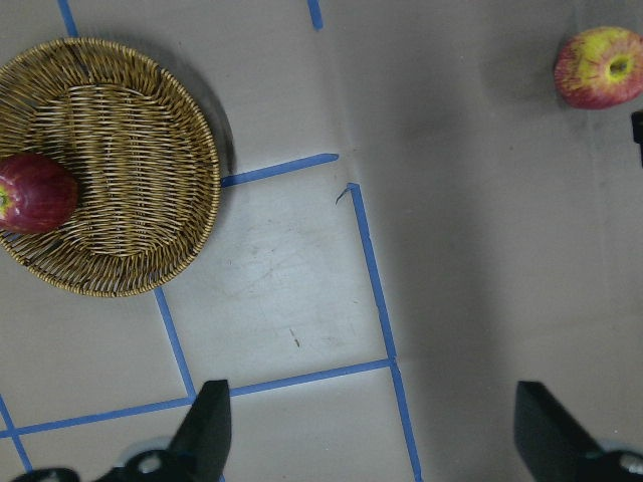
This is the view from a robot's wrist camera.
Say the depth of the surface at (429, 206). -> Estimated at 0.480 metres.
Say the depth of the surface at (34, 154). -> Estimated at 0.440 metres.
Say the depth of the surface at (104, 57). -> Estimated at 0.432 metres.
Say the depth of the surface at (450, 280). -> Estimated at 0.498 metres.
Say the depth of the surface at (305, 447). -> Estimated at 0.555 metres.
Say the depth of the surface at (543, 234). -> Estimated at 0.483 metres.
